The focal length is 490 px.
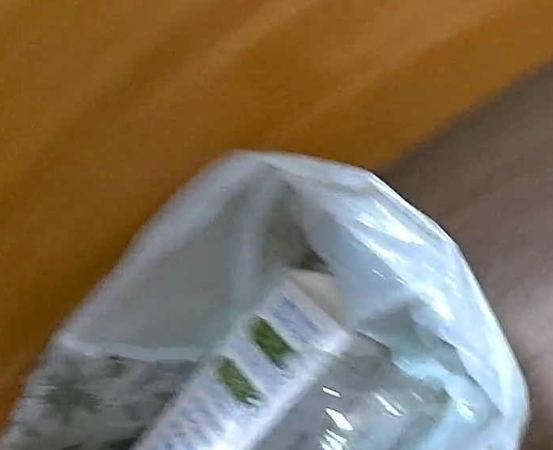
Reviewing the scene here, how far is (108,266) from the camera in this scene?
272 millimetres

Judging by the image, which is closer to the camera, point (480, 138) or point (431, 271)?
point (431, 271)

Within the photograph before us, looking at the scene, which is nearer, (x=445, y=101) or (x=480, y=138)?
(x=445, y=101)

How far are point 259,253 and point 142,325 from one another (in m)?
0.09

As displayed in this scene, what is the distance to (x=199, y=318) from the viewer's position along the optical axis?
0.33 metres

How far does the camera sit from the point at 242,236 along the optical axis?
288mm

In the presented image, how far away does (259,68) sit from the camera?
22.6cm

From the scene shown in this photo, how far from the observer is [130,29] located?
0.18 m

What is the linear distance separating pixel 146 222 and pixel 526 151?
31.3 centimetres

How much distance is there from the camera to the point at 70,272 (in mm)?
258

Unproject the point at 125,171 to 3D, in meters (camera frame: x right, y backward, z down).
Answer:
(-0.072, -0.229, -0.028)

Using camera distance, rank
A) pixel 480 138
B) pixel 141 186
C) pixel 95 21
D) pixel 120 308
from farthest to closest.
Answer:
pixel 480 138
pixel 120 308
pixel 141 186
pixel 95 21

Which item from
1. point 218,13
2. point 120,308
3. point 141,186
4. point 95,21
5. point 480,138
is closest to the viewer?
point 95,21

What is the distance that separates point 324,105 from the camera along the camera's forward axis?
0.27 m

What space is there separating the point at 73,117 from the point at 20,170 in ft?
0.11

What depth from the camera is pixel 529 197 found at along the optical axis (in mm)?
370

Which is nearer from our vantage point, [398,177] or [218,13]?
[218,13]

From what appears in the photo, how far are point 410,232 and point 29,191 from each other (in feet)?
0.56

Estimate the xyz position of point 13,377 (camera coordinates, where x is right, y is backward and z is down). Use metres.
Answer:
(-0.182, -0.290, 0.094)

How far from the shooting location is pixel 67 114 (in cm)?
18.7

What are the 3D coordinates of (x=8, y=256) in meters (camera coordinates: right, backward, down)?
(-0.136, -0.223, 0.009)

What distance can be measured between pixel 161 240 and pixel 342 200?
0.10 metres

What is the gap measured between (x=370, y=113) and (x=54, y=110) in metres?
0.19
